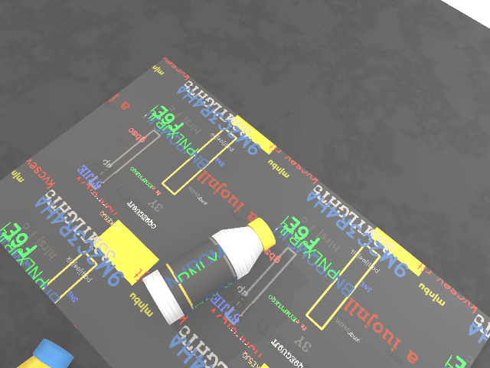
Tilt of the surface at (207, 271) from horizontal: 18°
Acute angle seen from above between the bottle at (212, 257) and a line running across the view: 34°
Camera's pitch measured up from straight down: 25°
